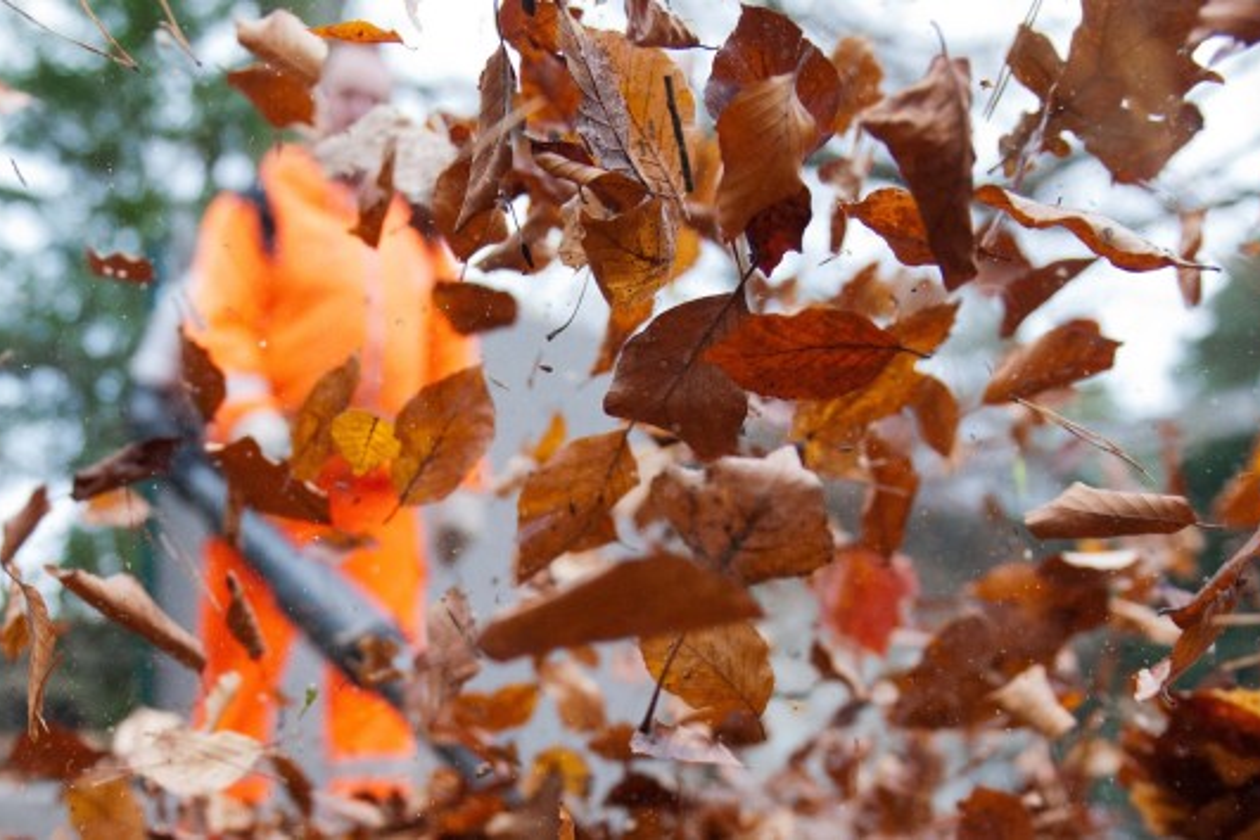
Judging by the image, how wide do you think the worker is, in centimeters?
roughly 61 cm
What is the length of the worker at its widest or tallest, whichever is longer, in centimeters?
roughly 172 cm
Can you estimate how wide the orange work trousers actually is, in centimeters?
roughly 50 cm
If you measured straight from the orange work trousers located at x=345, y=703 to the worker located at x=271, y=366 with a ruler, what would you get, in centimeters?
roughly 78 cm
